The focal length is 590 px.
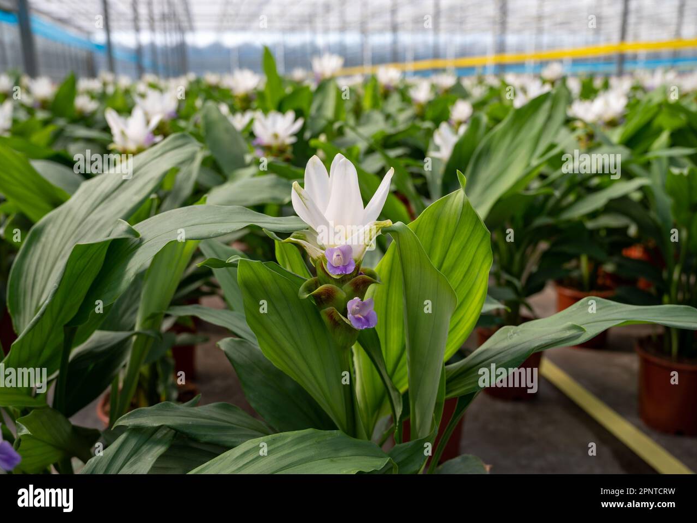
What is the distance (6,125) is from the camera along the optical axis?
189cm

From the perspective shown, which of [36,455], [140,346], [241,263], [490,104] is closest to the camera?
[241,263]

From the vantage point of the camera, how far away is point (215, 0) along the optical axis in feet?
66.2

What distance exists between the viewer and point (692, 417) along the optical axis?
1.77m

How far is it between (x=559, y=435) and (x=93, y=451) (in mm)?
1423

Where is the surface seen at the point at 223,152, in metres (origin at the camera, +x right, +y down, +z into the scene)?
(-0.37, -0.32, 1.72)

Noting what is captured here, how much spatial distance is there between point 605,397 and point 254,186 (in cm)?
153

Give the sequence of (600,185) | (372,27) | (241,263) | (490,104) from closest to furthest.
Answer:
1. (241,263)
2. (600,185)
3. (490,104)
4. (372,27)

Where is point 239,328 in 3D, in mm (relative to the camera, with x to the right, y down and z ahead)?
(-161, 99, 863)

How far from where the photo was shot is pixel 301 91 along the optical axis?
233 cm

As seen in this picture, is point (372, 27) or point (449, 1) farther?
point (372, 27)

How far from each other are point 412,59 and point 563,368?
713 inches

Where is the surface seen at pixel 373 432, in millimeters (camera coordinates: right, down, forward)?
(44, 299, 1022)

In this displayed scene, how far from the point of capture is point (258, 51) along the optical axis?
2655cm

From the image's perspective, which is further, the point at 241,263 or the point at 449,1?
the point at 449,1

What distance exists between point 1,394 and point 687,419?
1816 millimetres

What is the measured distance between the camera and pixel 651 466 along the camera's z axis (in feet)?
5.50

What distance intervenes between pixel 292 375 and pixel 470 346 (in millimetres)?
1805

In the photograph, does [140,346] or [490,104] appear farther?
[490,104]

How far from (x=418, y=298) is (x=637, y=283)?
254cm

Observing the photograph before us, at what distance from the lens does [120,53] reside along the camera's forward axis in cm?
1977

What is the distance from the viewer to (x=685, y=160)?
2014mm

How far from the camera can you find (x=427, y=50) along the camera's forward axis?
21.8 meters
